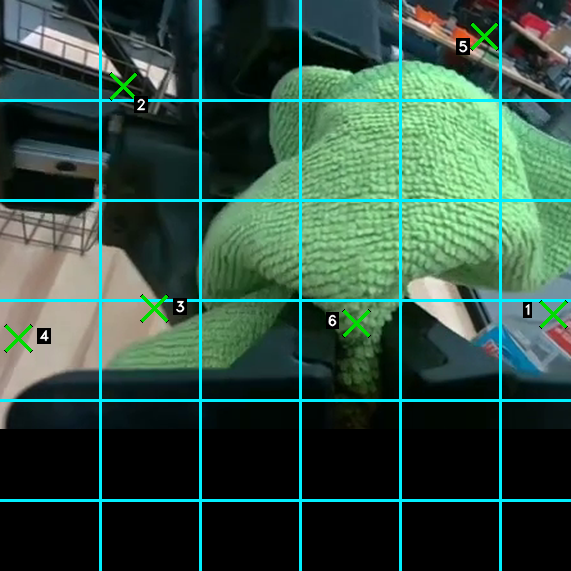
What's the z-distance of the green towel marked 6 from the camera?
7.5 cm.
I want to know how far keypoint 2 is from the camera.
59.9 cm.
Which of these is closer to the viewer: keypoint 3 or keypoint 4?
Keypoint 4.
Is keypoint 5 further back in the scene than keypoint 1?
Yes.
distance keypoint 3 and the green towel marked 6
37.9 cm.
